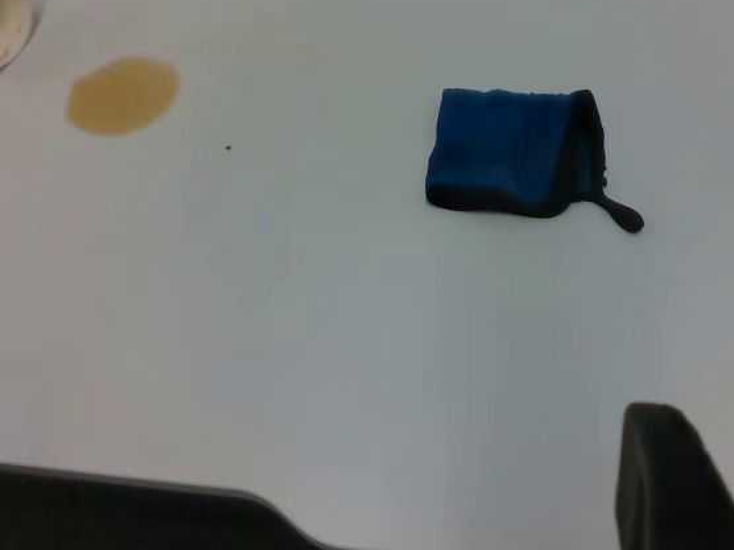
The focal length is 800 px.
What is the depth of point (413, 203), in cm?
56.5
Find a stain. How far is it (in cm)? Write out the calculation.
Location: (115, 100)
Endpoints: (70, 122), (176, 71)
Size in pixels = sqrt((176 - 70)**2 + (122 - 71)**2) = 118 px
Physical size ~ 8.7 cm
Depth = focal length * physical size / size in pixels = 800 * 8.7 / 118 = 59.0 cm
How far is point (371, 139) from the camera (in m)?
0.596
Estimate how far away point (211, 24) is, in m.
0.659
